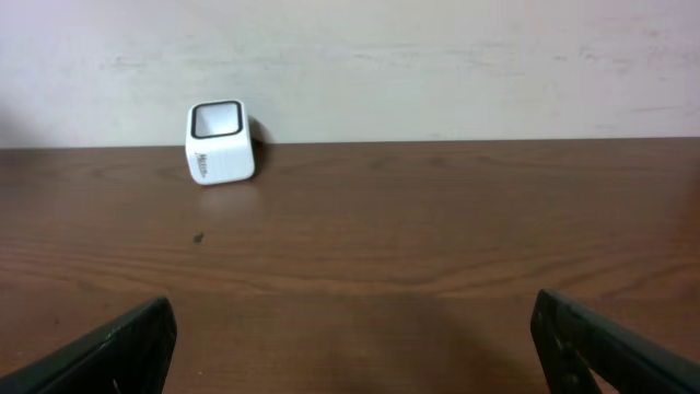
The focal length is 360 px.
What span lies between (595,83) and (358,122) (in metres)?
0.36

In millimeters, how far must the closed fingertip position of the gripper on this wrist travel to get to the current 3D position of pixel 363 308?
216

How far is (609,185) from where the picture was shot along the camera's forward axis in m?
0.45

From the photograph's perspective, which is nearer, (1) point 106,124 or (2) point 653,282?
(2) point 653,282

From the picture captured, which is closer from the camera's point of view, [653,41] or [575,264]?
[575,264]

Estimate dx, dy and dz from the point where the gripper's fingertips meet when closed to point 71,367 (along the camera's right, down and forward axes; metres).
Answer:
(-0.051, -0.003, -0.030)

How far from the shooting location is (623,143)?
54.9cm

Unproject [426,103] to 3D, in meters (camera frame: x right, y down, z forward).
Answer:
(0.124, -0.144, 0.556)

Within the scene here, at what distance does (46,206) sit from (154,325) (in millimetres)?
526

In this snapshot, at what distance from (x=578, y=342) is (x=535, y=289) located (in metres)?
0.26

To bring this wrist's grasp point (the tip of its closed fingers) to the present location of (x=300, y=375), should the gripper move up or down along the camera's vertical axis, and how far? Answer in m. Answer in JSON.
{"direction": "down", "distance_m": 0.093}

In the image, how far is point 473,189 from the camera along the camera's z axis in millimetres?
454

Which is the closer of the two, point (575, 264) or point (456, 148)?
point (575, 264)

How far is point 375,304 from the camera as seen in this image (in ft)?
0.99

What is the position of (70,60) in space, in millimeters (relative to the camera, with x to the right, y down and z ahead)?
(-447, -218, 568)

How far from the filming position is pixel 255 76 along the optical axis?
556mm

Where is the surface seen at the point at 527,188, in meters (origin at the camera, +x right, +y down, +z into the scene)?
(0.230, -0.009, 0.450)

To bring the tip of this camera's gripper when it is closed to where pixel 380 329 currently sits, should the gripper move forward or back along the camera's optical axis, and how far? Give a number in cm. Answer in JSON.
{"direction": "forward", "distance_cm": 18.7}

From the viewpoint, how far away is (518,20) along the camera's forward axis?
0.48m

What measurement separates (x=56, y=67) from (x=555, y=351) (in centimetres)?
76.3

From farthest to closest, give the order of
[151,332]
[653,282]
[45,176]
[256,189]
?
[45,176], [256,189], [653,282], [151,332]

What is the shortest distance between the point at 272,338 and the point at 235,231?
15.8cm

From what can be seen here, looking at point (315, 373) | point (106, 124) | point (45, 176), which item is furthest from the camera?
point (106, 124)

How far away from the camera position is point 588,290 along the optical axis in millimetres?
305

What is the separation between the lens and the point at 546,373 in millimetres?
89

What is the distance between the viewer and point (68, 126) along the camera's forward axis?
0.63 meters

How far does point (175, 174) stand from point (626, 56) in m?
0.68
